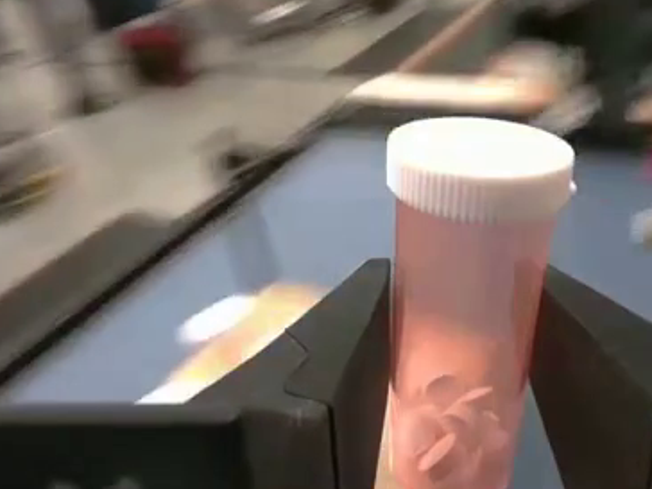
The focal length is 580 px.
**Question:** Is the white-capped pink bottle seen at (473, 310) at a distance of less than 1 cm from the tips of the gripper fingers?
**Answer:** no

